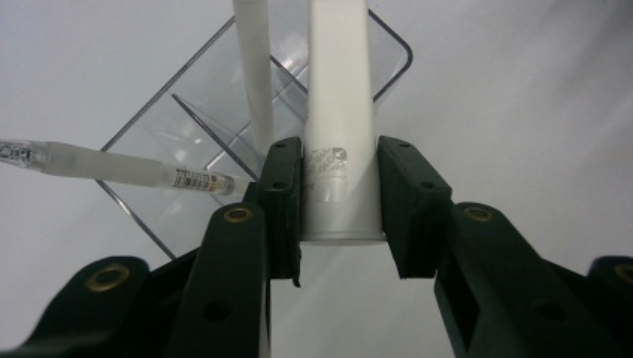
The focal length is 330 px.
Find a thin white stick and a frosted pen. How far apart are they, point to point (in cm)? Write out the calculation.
Thin white stick: pixel (254, 73), depth ≈ 14.0 cm
Frosted pen: pixel (105, 164), depth ≈ 11.9 cm
Offset in the image plane ≈ 6.5 cm
Depth offset = 14.0 - 11.9 = 2.1 cm
Total distance = √(offset in the image plane² + depth offset²) = √(6.5² + 2.1²) = 6.8 cm
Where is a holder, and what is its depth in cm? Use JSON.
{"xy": [394, 46], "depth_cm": 22.7}
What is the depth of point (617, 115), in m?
0.220
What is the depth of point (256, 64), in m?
0.136
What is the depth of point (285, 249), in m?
0.084
